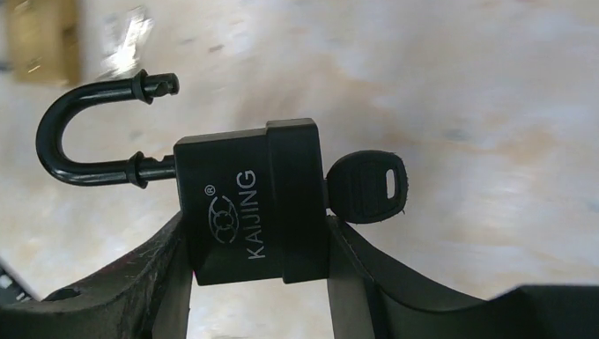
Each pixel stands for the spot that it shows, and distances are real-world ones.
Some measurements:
Between the spot at pixel (250, 306) and the spot at pixel (467, 48), the distance is 16.9 cm.
Between the spot at pixel (166, 308) and the spot at pixel (586, 246), the distance is 16.2 cm.
Between the spot at pixel (299, 37) and the spot at pixel (449, 279), the distance is 13.1 cm.
The distance between the lens and the spot at pixel (166, 308) is 8.5 cm.
